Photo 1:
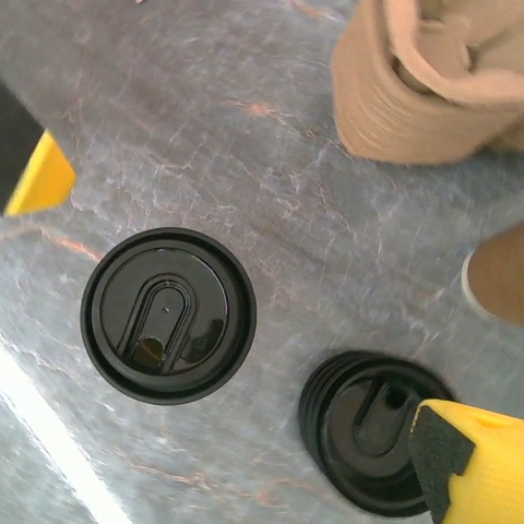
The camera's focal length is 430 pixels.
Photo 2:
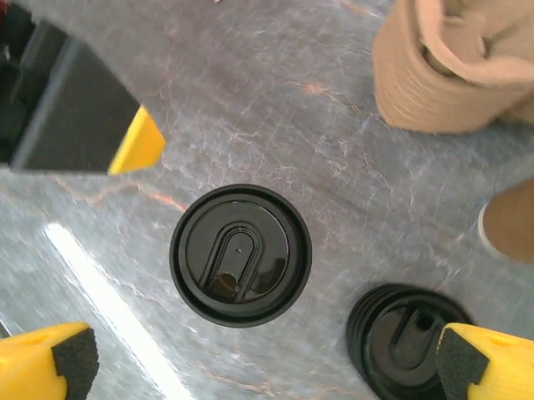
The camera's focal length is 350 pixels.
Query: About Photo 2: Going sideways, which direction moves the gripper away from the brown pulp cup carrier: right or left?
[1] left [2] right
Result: 1
